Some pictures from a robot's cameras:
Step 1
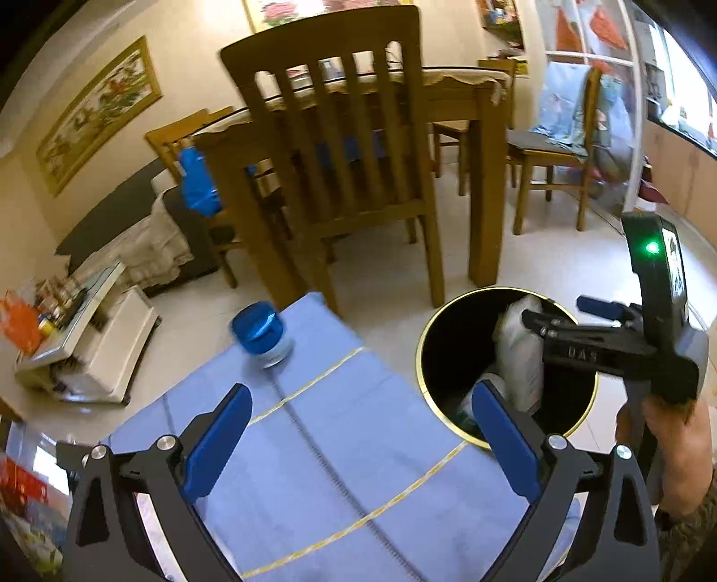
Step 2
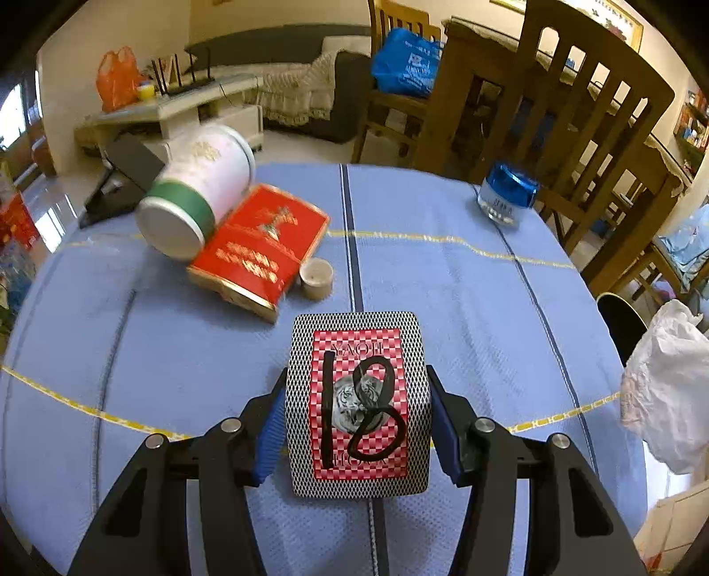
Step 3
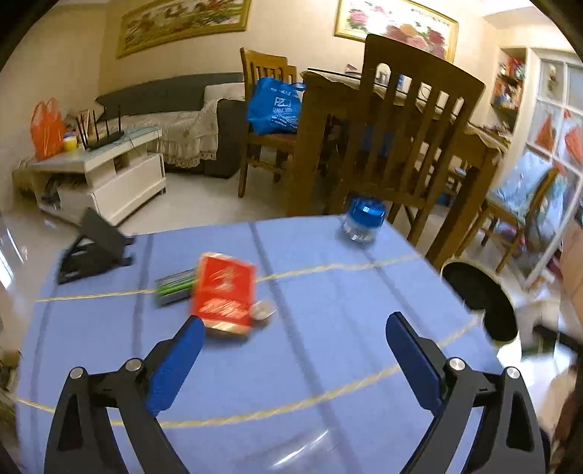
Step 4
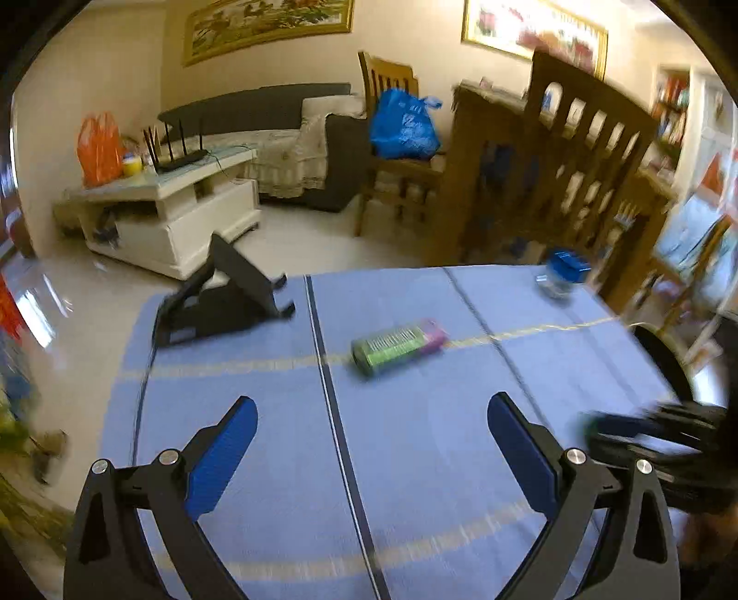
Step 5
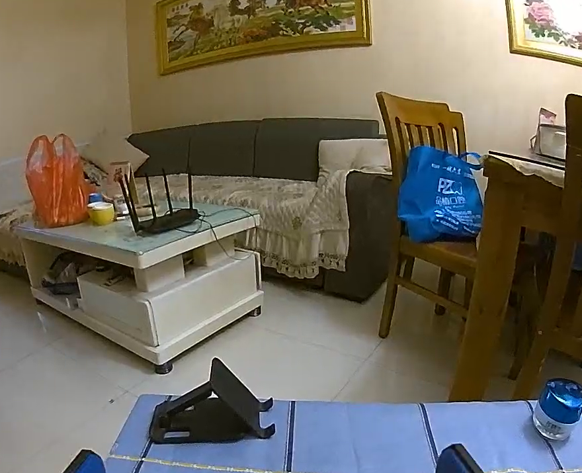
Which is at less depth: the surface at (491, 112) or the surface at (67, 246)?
the surface at (67, 246)
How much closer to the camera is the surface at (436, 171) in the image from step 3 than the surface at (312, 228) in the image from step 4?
687 mm
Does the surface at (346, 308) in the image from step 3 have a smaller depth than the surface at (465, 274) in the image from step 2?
no
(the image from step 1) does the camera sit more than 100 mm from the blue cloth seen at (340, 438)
yes
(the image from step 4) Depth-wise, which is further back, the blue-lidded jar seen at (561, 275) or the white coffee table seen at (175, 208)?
the white coffee table
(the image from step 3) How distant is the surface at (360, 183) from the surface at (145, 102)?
2468 mm
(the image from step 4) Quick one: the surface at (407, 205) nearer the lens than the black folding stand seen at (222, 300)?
no
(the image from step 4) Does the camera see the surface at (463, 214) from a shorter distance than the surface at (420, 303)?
no
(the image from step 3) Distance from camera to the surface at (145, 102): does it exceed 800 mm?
yes
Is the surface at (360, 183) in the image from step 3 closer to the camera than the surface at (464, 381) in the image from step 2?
no
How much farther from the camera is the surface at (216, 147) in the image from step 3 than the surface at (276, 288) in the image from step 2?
1289 mm
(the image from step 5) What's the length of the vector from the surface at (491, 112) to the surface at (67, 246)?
2226 mm
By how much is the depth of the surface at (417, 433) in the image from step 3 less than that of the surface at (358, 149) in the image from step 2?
1021 mm
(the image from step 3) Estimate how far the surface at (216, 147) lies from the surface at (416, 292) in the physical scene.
1506 mm
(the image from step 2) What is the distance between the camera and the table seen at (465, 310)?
181 mm
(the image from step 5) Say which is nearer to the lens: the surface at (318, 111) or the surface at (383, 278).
the surface at (383, 278)
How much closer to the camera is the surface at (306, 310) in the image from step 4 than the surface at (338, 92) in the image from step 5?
2247 mm
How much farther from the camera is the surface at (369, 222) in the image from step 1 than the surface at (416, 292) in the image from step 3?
399 mm
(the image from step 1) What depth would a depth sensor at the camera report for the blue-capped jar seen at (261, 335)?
288 mm
